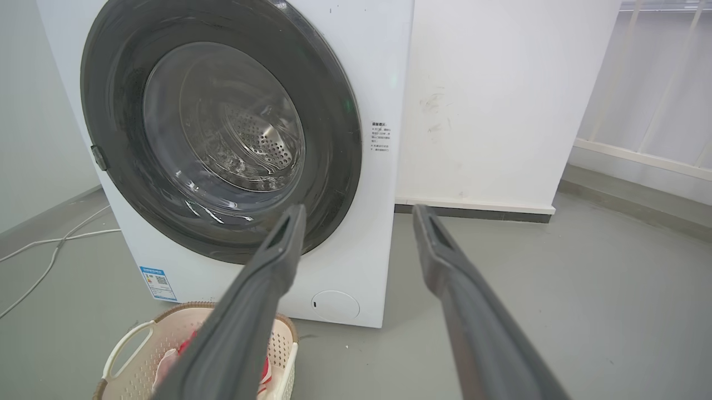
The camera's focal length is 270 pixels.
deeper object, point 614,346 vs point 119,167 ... point 614,346
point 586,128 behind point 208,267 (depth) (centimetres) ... 65.6
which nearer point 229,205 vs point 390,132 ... point 390,132
